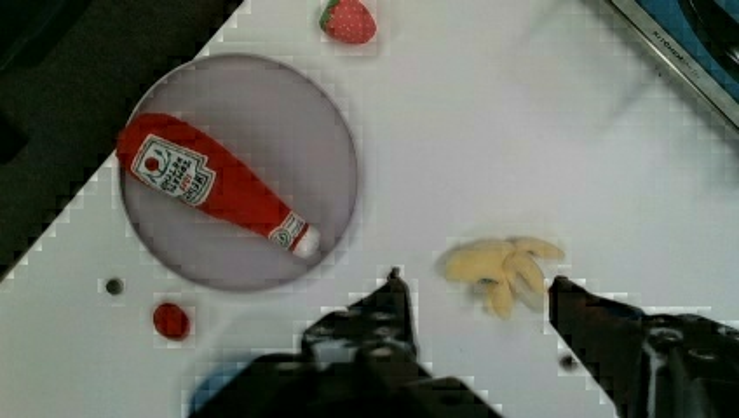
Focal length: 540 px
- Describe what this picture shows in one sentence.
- A black gripper is over a white tabletop that holds a red ketchup bottle on a round grey plate, a strawberry, a small round red object and a partly peeled yellow banana.
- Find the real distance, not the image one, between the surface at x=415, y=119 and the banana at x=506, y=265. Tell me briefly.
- The estimated distance from the banana at x=506, y=265 to the surface at x=415, y=119 is 186 mm.
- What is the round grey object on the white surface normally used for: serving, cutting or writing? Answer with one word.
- Serving
